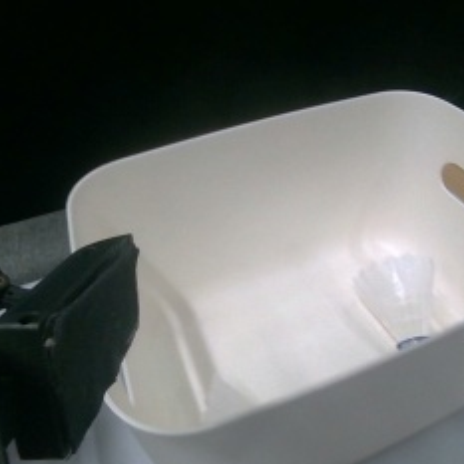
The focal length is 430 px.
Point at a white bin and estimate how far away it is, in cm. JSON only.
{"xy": [267, 389], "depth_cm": 30.9}
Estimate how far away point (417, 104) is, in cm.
31.4
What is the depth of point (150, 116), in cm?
112.8
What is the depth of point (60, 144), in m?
1.091
